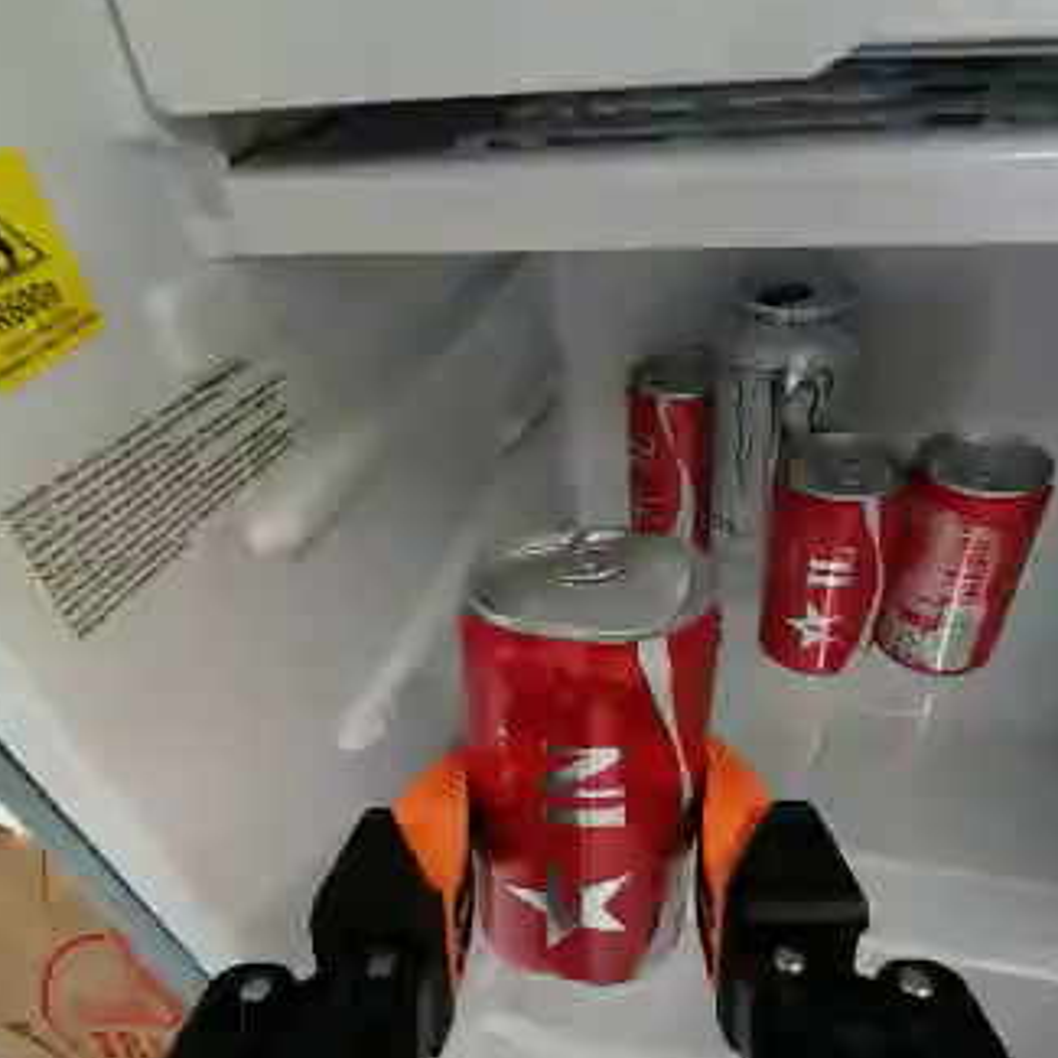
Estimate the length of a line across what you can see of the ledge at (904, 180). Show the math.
Actual size: about 1.7 cm
Opposite edges: (904, 138), (904, 245)
Apparent size = 245 - 138 = 107 px
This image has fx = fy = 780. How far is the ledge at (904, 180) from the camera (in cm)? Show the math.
Depth = focal length * actual size / apparent size = 780 * 1.7 / 107 = 12.4 cm
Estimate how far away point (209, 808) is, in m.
0.20
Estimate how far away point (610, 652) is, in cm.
16.1
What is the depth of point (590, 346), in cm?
44.3
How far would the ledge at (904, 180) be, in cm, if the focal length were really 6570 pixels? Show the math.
Depth = focal length * actual size / apparent size = 6570 * 1.7 / 107 = 104.4 cm
